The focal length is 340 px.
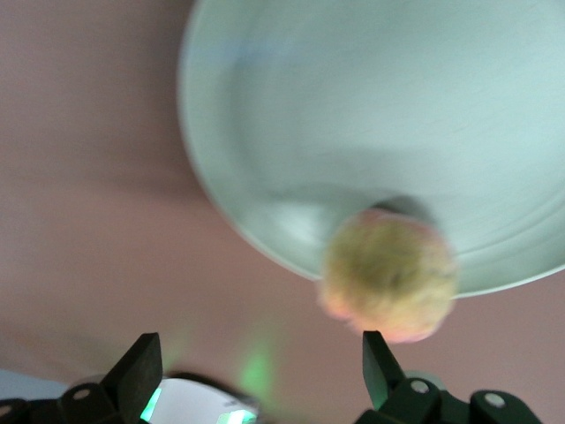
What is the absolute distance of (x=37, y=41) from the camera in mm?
200

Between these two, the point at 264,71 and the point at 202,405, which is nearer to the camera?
the point at 264,71

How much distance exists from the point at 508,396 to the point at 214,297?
291 mm

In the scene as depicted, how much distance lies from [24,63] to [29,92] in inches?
0.83

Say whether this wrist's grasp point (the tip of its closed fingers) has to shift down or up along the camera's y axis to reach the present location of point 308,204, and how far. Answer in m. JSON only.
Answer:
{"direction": "up", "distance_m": 0.066}

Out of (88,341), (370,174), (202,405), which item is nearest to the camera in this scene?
(370,174)

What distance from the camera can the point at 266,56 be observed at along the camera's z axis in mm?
168

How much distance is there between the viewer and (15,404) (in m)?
0.098

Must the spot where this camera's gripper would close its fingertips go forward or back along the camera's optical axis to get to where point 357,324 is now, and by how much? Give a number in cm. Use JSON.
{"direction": "forward", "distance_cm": 3.7}

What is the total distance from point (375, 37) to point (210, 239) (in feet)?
0.650

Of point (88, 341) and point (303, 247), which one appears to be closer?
point (303, 247)

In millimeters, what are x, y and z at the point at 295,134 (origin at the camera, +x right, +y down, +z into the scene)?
(6, -45, 195)

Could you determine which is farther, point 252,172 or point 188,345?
point 188,345

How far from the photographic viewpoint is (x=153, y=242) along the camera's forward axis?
0.312m

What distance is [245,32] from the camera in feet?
0.524

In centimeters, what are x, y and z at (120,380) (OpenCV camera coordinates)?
(-5.5, 5.6, 11.3)

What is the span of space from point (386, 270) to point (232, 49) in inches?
5.45

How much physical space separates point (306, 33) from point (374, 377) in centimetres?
15.0

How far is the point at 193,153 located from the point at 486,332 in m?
0.269

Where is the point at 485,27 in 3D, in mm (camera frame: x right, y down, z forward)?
(83, -76, 139)

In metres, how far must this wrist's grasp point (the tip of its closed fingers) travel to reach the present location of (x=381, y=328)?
0.071

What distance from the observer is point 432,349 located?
31.6 centimetres

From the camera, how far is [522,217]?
0.188m

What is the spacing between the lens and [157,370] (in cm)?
14.7

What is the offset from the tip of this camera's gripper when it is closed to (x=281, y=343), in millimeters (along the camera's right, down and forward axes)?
(7, 86, 220)

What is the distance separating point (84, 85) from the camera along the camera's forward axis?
21.3 centimetres

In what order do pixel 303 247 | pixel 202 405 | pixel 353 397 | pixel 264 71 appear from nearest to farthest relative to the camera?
pixel 264 71, pixel 303 247, pixel 353 397, pixel 202 405
